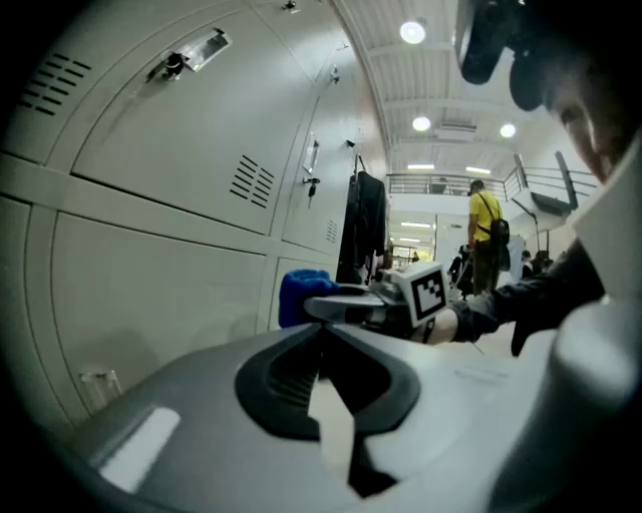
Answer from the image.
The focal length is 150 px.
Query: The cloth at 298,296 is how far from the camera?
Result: Around 176 mm.
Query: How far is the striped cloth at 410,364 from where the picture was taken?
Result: Not found.
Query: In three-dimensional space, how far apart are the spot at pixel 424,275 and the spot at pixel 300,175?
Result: Around 287 mm.
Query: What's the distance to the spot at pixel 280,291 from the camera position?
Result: Around 181 mm.
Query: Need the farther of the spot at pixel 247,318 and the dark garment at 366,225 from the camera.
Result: The dark garment at 366,225.
